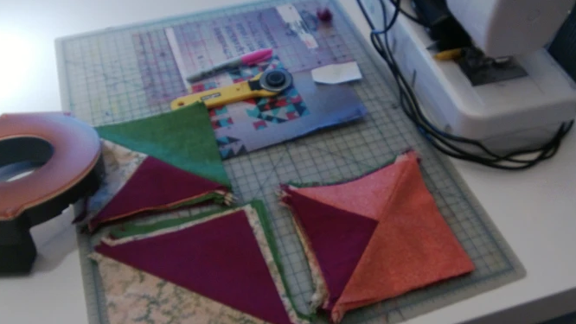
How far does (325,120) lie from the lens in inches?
32.0

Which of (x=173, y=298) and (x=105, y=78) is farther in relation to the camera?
(x=105, y=78)

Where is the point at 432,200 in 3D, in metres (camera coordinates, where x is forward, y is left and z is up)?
(0.70, -0.18, -0.05)

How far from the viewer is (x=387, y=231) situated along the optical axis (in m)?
0.65

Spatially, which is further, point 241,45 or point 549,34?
point 241,45

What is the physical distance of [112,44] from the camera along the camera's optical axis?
3.10 feet

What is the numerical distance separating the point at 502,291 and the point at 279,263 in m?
0.25

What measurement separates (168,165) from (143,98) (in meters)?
0.17

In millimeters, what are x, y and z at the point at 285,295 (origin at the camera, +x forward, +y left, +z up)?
(607, 2, -144)

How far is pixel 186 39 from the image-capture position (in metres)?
0.95

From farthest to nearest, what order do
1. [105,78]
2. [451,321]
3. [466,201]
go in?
1. [105,78]
2. [466,201]
3. [451,321]

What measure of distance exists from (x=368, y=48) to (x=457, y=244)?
41 centimetres

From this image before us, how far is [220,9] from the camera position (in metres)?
1.01

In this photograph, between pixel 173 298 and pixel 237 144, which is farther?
pixel 237 144

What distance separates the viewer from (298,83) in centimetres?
88

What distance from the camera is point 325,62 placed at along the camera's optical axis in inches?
35.9

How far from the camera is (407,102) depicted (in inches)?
32.9

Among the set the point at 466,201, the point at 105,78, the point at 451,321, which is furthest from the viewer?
the point at 105,78

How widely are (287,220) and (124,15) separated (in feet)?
1.80

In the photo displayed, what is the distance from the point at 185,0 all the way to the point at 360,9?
32 cm

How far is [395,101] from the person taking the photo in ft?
2.80

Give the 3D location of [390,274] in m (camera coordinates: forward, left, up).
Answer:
(0.62, -0.11, -0.12)

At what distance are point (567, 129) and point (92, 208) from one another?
2.11 ft
